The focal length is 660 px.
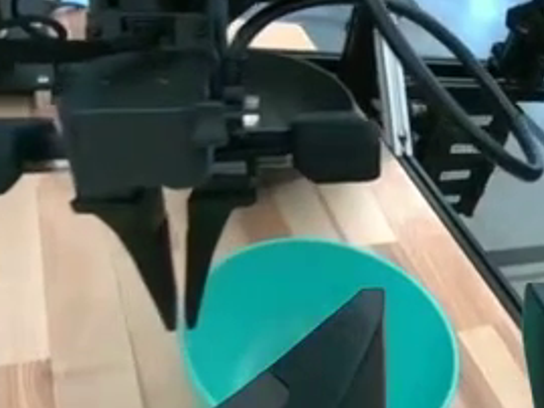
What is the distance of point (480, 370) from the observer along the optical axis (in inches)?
17.39

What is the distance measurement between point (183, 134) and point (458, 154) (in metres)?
0.65

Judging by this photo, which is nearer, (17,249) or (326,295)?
(326,295)

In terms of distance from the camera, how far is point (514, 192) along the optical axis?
2.29 metres

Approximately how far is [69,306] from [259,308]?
0.12 meters

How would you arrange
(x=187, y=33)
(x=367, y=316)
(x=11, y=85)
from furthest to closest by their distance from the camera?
(x=11, y=85)
(x=187, y=33)
(x=367, y=316)

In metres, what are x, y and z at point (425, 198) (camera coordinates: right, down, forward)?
(0.144, -0.005, 0.597)

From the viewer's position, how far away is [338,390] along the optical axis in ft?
0.23

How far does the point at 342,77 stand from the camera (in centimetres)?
73.3

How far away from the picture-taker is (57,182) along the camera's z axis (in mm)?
533

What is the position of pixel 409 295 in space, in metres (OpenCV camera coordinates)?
(0.084, 0.056, 0.391)

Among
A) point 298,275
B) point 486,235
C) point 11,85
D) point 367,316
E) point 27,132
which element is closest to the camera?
point 367,316

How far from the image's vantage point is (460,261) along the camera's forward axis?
0.53 metres

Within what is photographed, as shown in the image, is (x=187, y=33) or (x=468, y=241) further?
(x=468, y=241)

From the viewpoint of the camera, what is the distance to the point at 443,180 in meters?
0.85

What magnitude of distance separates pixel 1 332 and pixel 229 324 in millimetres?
136

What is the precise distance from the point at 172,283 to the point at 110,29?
120mm

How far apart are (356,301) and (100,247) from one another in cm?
40.8

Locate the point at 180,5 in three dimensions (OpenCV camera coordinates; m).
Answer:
(-0.035, -0.079, 0.270)

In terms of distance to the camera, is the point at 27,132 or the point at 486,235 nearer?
the point at 27,132

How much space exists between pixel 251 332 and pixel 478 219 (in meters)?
1.87

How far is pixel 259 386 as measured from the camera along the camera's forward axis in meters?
0.07

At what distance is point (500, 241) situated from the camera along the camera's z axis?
6.713 feet
